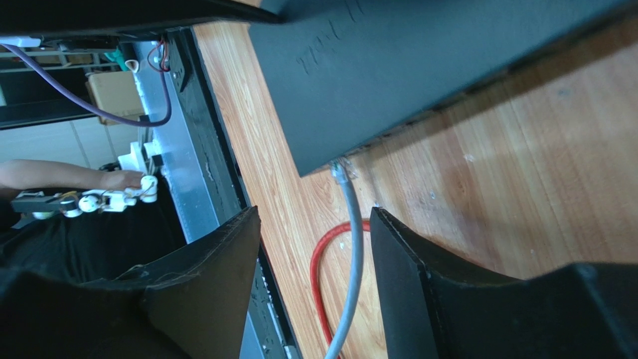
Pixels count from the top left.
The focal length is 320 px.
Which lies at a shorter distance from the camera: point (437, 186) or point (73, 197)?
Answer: point (437, 186)
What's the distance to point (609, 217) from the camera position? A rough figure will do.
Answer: 4 inches
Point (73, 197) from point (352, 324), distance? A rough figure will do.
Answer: 37 inches
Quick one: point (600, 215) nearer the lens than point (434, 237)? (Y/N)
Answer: Y
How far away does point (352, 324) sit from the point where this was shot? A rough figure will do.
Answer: 10 inches
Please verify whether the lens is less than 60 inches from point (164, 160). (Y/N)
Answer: Y
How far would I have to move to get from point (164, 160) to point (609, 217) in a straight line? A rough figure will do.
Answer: 34 inches
